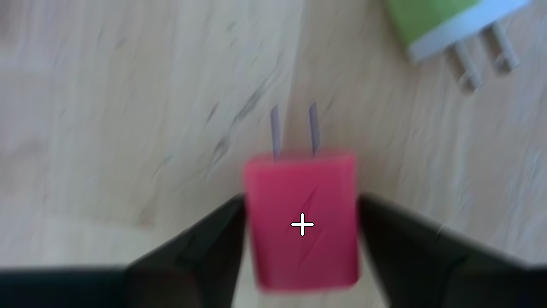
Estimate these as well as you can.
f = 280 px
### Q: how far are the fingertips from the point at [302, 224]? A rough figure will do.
about 2 centimeters

